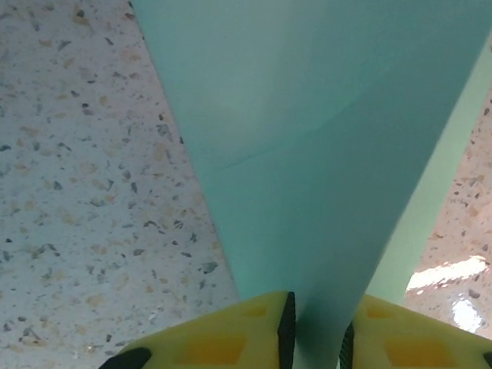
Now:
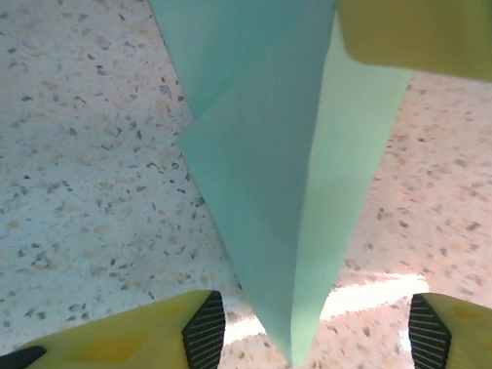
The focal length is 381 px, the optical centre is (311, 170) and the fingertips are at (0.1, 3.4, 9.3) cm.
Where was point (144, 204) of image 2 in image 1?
[143, 271]
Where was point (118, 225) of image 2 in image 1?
[113, 295]
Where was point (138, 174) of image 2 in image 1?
[135, 234]
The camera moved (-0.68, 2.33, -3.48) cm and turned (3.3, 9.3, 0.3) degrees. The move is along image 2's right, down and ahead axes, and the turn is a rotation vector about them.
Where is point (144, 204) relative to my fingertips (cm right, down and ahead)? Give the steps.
In image 1: (143, 271)
Lens distortion: small
Corrected for the turn = (143, 271) rotated by (-3.3, -9.3, -0.3) degrees = (59, 307)
Disparity in y = 307 − 204 = 103 px
Pixels from centre = 307 − 170 = 137 px
Depth = (focal length × move down − pixels from centre × move ahead) ÷ disparity = (381 × 2.33 − 137 × (-3.48)) ÷ 103 = (887.73 − (-476.76)) ÷ 103 = 1364.49 ÷ 103 = 13.2 cm
Right of the camera = (x − centre x) × depth ÷ focal length = (144 − 311) × 13.2 ÷ 381 = -5.8 cm
Down from the camera = (y − centre y) × depth ÷ focal length = (204 − 170) × 13.2 ÷ 381 = 1.2 cm
Offset = (right, down, depth) − fingertips = (-5.8, 1.2, 13.2) − (0.1, 3.4, 9.3) = (-5.9, -2.2, 3.9) cm
If I closed now, would that point be between the fingertips? no
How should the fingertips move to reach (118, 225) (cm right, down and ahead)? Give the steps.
In image 1: (113, 295)
Lens distortion: small
Corrected for the turn = (113, 295) rotated by (-3.3, -9.3, -0.3) degrees = (21, 336)
Disparity in y = 336 − 225 = 111 px
Pixels from centre = 336 − 170 = 166 px
Depth = (focal length × move down − pixels from centre × move ahead) ÷ disparity = (381 × 2.33 − 166 × (-3.48)) ÷ 111 = (887.73 − (-577.68)) ÷ 111 = 1465.41 ÷ 111 = 13.2 cm
Right of the camera = (x − centre x) × depth ÷ focal length = (118 − 311) × 13.2 ÷ 381 = -6.7 cm
Down from the camera = (y − centre y) × depth ÷ focal length = (225 − 170) × 13.2 ÷ 381 = 1.9 cm
Offset = (right, down, depth) − fingertips = (-6.7, 1.9, 13.2) − (0.1, 3.4, 9.3) = (-6.8, -1.5, 3.9) cm
If I closed now, would that point be between the fingertips? no
